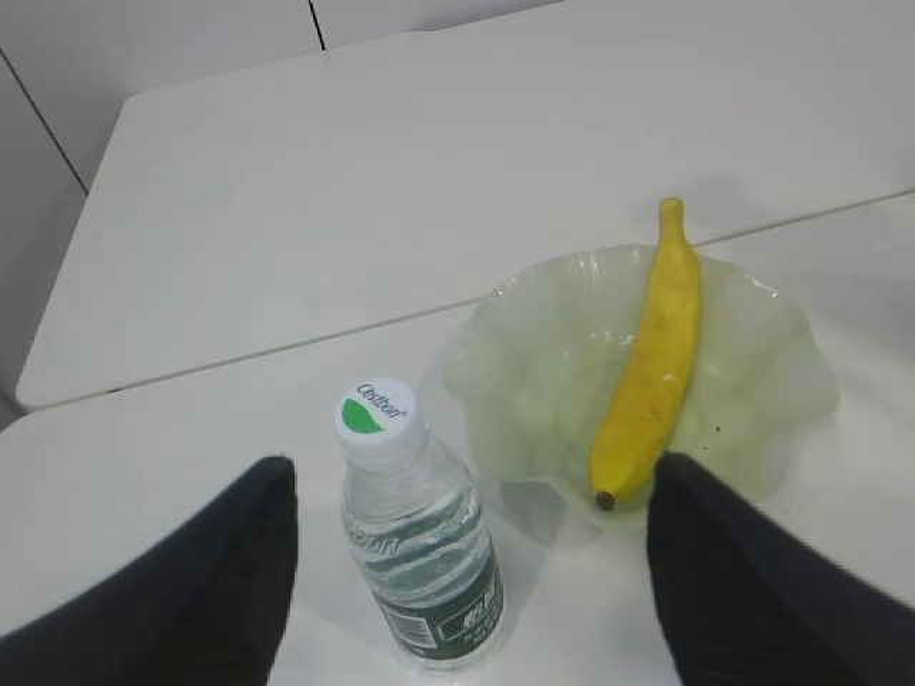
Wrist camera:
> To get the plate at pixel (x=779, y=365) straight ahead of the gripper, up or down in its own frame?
Down.
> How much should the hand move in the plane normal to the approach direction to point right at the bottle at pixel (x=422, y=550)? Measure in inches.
Left by 0.7 inches, down by 4.4 inches.
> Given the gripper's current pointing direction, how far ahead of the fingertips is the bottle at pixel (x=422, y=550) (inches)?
4.9 inches.
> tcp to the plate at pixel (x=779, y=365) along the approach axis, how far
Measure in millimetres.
280 millimetres.
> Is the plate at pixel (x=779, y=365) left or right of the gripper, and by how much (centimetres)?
Right by 18.5 centimetres.
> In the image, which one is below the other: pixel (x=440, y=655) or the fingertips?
Pixel (x=440, y=655).
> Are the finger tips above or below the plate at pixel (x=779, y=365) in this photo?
Below.
